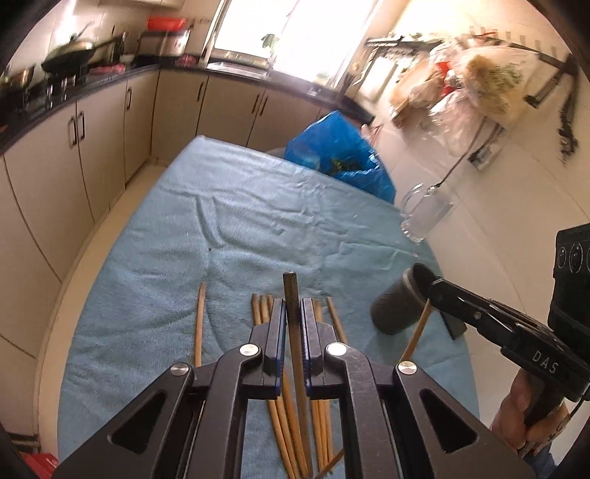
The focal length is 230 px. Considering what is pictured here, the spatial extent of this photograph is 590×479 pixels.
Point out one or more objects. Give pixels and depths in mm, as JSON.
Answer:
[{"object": "blue plastic bag", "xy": [339, 155], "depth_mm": 826}]

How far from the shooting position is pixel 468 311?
10.5 cm

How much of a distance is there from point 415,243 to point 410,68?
1.050 metres

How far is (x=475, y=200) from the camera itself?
54.6 centimetres

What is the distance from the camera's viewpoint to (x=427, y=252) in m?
0.562

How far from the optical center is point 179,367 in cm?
6.6

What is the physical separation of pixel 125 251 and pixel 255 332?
0.258m

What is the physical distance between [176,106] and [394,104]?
1.318m

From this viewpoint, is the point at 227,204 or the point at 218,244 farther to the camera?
the point at 227,204

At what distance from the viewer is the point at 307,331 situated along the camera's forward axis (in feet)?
0.297

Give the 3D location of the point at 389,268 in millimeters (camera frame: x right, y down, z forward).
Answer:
(202, 46, 441)

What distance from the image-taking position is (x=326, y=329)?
94 mm

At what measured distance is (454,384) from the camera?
0.298 m

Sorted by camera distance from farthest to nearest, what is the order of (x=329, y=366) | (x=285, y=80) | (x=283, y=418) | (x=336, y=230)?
(x=285, y=80) > (x=336, y=230) > (x=283, y=418) > (x=329, y=366)

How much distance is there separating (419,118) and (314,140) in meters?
0.563

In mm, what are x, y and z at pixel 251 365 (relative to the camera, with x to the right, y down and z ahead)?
(-15, 43, 74)

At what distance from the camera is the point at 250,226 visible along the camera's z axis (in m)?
0.366

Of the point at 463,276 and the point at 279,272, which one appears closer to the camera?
the point at 279,272
